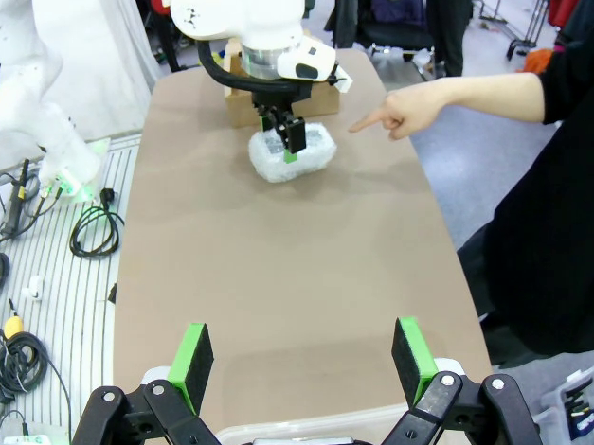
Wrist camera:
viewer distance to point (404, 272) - 542 mm
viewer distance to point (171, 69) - 2122 mm
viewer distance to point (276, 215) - 612 mm
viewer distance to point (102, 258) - 734 mm
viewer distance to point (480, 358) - 453 mm
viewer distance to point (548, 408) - 1044 mm
